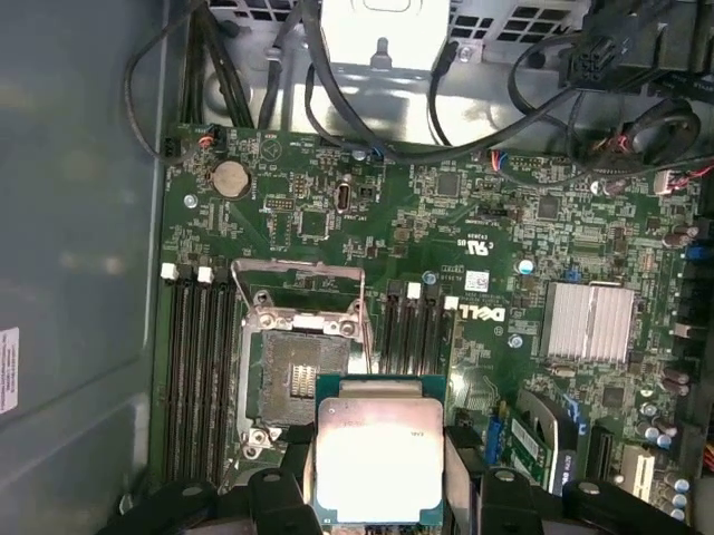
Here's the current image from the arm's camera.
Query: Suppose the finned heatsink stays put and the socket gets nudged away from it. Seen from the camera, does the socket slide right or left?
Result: left
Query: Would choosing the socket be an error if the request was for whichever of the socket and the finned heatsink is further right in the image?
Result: yes
